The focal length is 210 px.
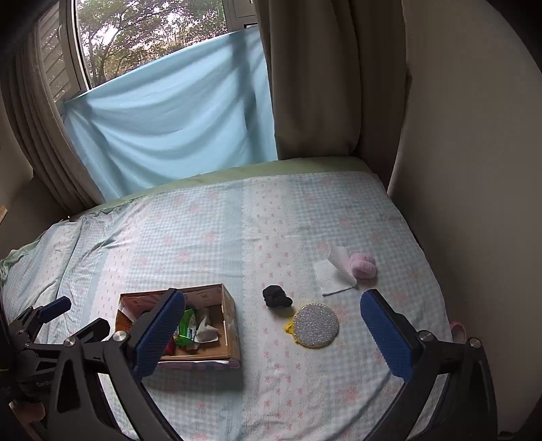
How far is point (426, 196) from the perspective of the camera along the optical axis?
64.1 centimetres

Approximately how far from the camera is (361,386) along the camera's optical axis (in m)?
0.33

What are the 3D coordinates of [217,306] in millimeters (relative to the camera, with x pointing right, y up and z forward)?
(-141, -194, 504)

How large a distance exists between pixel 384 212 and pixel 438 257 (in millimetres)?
305

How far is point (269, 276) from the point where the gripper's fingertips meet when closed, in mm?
430

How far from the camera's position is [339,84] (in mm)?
604

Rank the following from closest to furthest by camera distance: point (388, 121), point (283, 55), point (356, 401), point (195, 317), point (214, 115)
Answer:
point (356, 401), point (195, 317), point (283, 55), point (388, 121), point (214, 115)

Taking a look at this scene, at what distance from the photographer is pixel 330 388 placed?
1.129 ft

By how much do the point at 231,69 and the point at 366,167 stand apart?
2.512 ft

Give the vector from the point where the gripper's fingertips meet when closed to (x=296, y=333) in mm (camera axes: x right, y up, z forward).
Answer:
(56, -195, 304)

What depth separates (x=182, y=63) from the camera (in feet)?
2.16

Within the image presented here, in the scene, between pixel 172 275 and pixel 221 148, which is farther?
pixel 221 148

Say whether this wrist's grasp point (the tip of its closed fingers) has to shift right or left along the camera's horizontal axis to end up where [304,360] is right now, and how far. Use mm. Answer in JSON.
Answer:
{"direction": "right", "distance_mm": 72}

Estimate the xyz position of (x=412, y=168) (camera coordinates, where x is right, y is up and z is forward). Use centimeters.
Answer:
(59.4, 26.9, 70.3)

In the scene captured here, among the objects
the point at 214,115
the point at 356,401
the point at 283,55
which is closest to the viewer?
the point at 356,401

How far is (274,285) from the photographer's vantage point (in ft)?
1.62

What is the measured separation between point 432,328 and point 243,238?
2.001ft

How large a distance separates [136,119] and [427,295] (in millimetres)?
1442

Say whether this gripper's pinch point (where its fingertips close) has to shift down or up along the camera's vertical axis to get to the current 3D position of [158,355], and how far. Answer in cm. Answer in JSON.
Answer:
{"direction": "down", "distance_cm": 2.0}

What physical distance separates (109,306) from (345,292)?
76.0 cm

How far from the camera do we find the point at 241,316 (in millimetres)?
490

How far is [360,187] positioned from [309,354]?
0.59 metres

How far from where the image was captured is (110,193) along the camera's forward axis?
1.11 metres

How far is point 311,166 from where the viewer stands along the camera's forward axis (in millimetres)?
839

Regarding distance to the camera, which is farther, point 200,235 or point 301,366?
point 200,235

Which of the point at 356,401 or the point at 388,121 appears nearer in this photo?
the point at 356,401

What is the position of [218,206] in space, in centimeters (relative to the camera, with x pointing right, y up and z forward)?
(-19.8, 9.4, 74.6)
